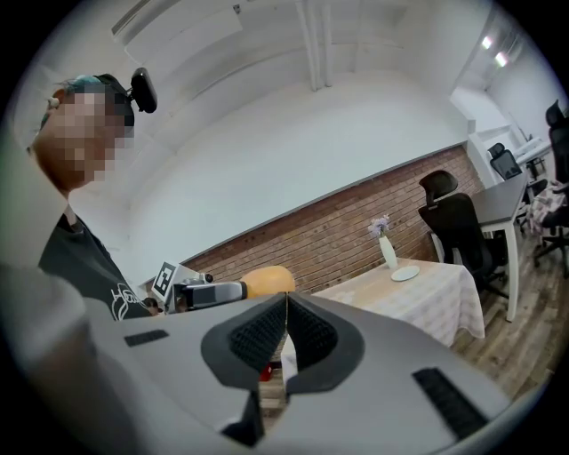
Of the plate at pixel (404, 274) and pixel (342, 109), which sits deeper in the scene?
pixel (342, 109)
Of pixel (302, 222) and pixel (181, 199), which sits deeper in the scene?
pixel (181, 199)
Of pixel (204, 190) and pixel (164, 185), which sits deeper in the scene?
pixel (164, 185)
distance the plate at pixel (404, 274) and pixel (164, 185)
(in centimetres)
273 cm
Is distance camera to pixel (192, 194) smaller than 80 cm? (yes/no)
no
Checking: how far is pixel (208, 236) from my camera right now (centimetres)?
124 cm
